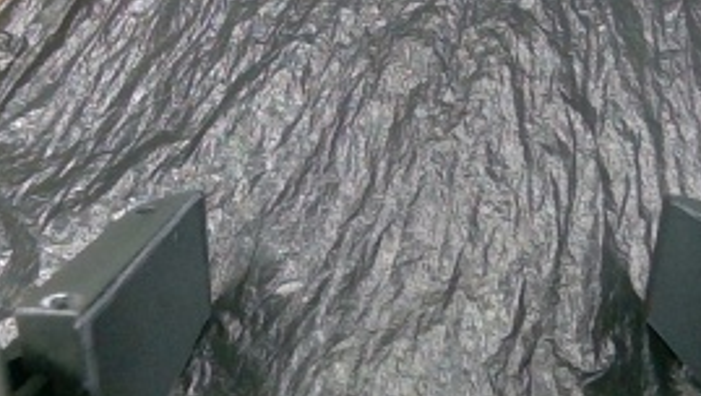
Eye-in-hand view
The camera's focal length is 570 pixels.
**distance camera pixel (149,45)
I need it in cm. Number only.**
13.1

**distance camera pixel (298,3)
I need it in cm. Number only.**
13.6

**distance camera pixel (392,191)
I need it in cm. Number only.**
11.1

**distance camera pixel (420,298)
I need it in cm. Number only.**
10.1

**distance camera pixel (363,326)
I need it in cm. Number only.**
10.0

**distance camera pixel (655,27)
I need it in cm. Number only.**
12.8

